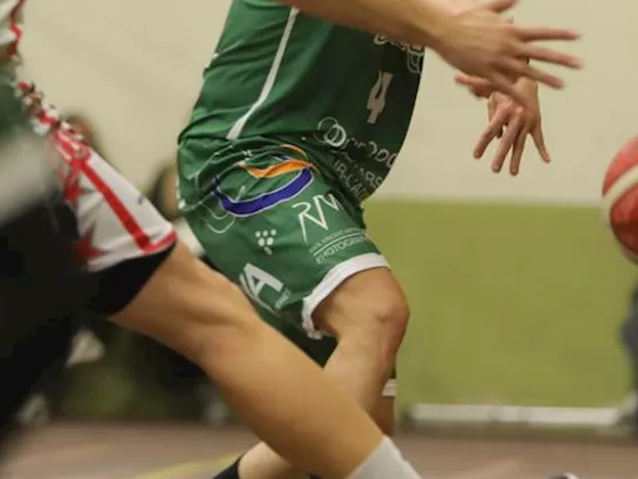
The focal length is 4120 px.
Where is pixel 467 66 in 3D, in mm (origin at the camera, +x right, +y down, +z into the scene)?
(255, -296, 7059)

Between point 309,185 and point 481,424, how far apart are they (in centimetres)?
1483

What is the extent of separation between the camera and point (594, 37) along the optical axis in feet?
81.2

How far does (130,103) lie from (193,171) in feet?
52.0

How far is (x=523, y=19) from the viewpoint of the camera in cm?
2511

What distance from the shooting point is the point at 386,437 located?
751 centimetres

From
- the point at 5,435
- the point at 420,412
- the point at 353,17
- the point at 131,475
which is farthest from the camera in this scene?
the point at 420,412

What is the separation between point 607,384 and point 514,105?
1499cm

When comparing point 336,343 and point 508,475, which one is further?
point 508,475

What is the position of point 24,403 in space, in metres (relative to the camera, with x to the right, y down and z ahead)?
(-0.32, 0.18, 4.54)

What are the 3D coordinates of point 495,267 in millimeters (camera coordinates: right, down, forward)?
(1053, 167, 24645)

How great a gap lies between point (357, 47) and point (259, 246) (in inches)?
26.0

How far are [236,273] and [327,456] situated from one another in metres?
2.75

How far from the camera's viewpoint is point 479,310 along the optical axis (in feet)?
80.9

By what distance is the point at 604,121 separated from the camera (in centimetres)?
2463

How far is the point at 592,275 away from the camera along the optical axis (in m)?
24.4

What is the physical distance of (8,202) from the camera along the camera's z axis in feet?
14.5

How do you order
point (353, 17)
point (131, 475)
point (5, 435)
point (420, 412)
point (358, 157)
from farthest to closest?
point (420, 412)
point (131, 475)
point (358, 157)
point (353, 17)
point (5, 435)

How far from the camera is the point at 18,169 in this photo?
14.6 feet

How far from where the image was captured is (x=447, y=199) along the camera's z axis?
25061 millimetres

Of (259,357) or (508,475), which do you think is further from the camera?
(508,475)

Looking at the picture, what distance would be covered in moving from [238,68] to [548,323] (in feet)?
47.4

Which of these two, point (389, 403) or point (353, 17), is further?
point (389, 403)
